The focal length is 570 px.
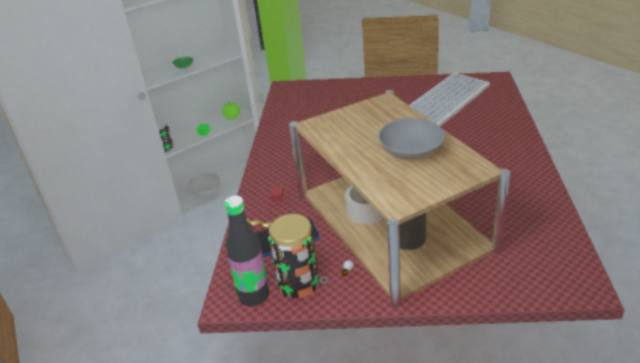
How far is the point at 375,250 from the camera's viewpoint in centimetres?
119.2

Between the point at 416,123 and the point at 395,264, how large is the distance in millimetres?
310

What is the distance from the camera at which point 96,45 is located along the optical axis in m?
1.83

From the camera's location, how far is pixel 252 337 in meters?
1.85

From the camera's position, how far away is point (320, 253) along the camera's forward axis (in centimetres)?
121.5

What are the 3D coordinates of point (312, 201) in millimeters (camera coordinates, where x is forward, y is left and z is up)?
(1340, 15, -46)

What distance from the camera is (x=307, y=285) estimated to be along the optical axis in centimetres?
110.4

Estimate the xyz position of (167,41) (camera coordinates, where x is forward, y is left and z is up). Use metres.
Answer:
(2.152, 0.562, 0.524)

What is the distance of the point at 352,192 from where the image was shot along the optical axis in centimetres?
129.2

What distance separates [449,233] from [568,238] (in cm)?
24.9

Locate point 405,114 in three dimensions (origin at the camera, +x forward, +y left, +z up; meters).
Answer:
(1.251, -0.191, 0.149)

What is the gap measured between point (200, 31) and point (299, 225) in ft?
4.55

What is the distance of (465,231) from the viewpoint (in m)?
1.21

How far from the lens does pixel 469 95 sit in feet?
5.47

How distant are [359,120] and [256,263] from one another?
38.8 cm

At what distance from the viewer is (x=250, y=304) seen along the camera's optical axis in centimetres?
111.8
